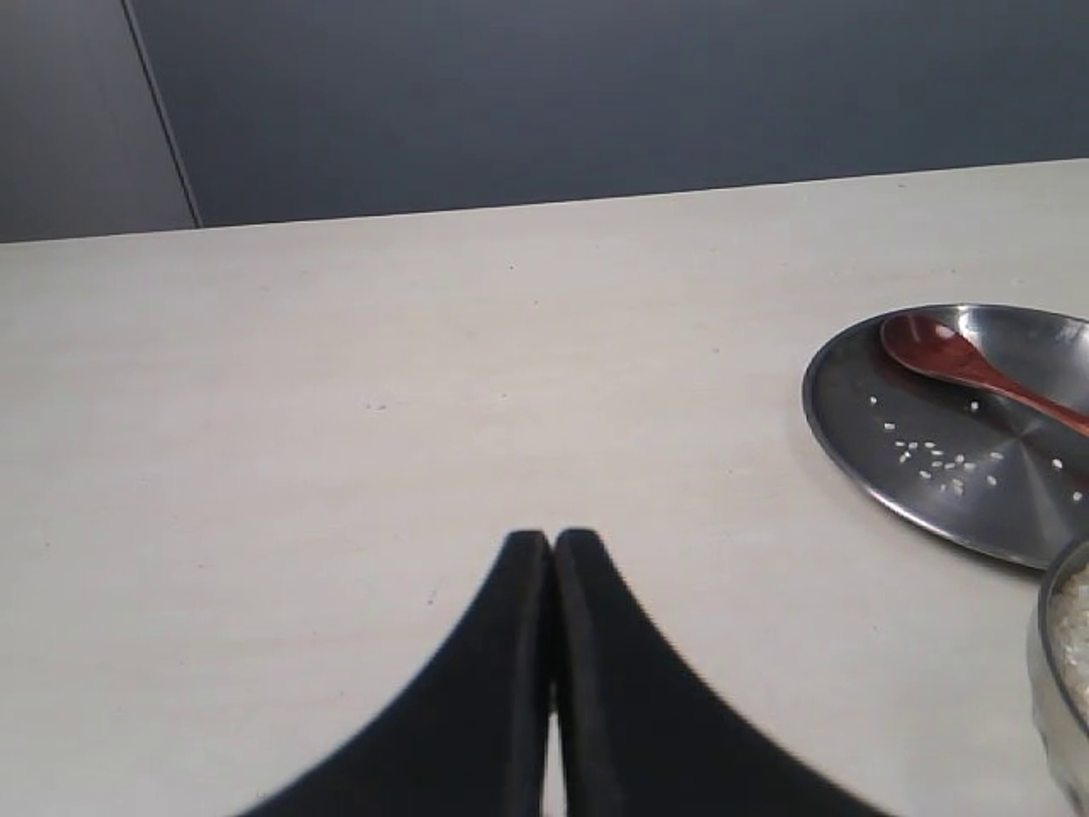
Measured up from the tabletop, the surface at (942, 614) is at 0.000 m.
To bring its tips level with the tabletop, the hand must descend 0.179 m.
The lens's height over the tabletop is 0.272 m.
